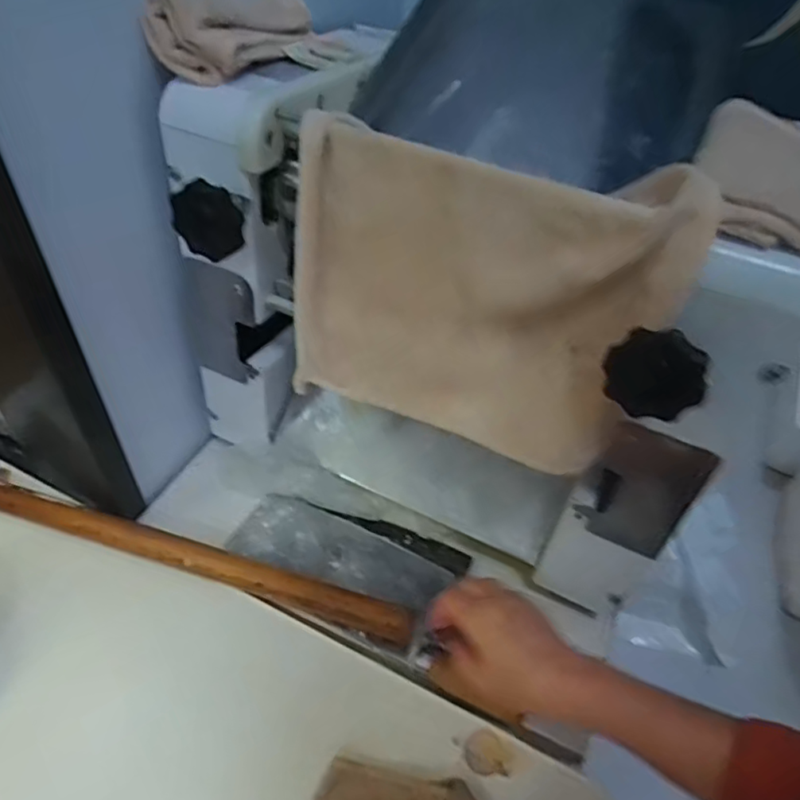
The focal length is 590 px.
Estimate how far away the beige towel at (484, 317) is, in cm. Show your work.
Opposite edges: (297, 186), (711, 246)
Real span ≈ 32.3 cm
Apparent span = √((711 - 297)² + (246 - 186)²) = 418 px
Depth = focal length × real span / apparent span = 590 × 32.3 / 418 = 45.6 cm
